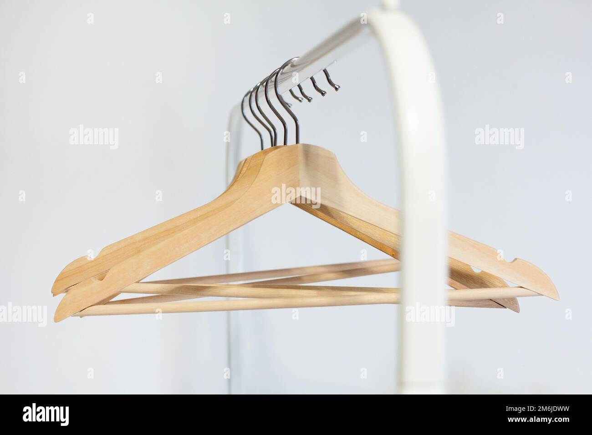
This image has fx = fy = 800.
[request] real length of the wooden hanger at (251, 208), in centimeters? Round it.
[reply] 39
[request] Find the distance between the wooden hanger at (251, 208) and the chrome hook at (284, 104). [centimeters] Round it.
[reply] 14
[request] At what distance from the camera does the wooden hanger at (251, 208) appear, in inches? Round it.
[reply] 25
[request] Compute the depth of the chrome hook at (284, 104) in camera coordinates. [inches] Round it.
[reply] 29
